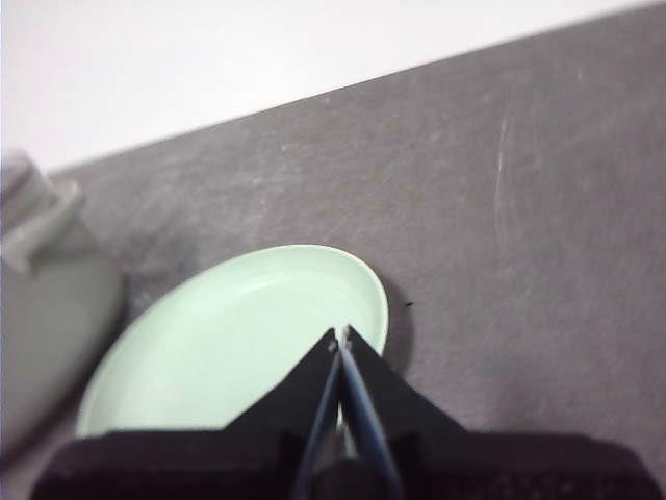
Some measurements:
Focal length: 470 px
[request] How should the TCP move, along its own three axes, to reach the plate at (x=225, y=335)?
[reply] Move the gripper 8.3 cm left, 10.7 cm down and 17.5 cm forward.
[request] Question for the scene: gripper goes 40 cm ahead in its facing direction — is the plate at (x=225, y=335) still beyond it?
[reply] No.
